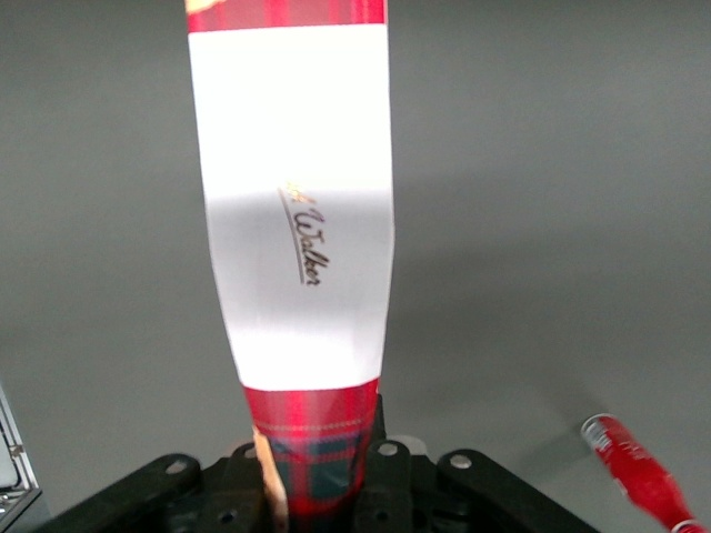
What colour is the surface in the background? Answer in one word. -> Gray
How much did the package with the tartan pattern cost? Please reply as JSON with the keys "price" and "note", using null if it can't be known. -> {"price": null, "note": "The price can't be told from this photo."}
The red cookie box at (293, 222) — depth? Answer in millimeters. Roughly is fine. -> 96
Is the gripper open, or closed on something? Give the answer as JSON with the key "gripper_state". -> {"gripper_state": "closed on something"}
What distance is there between the red cookie box at (293, 222) and the point at (340, 347)? Answer in millimeters. Roughly is fine. -> 31
what depth is the point at (140, 383) at
Answer in millimeters. Roughly is fine. -> 550
what depth is the point at (340, 347) at
Answer in millimeters. Roughly is fine. -> 102
